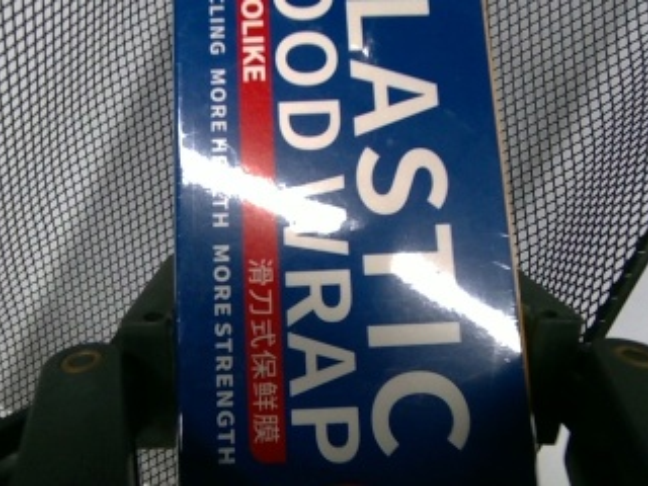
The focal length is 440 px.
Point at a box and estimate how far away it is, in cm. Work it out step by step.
Pixel: (341, 233)
Opposite edges: (177, 243), (509, 243)
Span in the image = 509 − 177 = 332 px
Actual span ≈ 4.8 cm
Distance from the camera = focal length × actual span / span in the image = 440 × 4.8 / 332 = 6.4 cm
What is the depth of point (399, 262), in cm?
6.2
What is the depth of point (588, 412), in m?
0.064
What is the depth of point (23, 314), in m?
0.190
